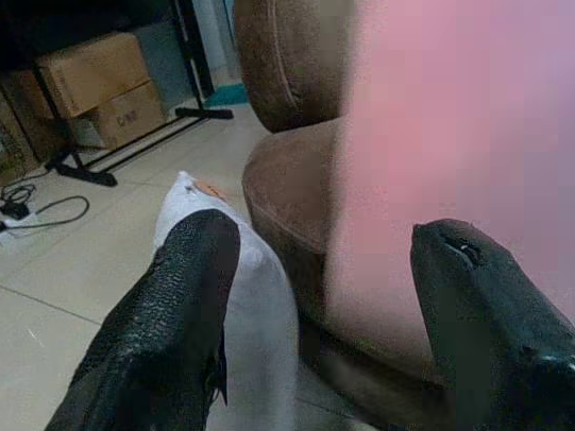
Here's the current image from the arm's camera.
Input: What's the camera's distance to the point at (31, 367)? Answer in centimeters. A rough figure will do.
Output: about 89 centimeters
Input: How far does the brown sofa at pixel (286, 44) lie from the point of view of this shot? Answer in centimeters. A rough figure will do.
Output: about 64 centimeters
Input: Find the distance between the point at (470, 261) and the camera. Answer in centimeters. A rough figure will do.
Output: about 8 centimeters
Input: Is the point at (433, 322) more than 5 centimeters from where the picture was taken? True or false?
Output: true
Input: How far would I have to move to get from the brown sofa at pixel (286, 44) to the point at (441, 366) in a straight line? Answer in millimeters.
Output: about 627 millimeters
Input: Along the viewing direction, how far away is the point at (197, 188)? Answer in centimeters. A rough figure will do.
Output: about 58 centimeters
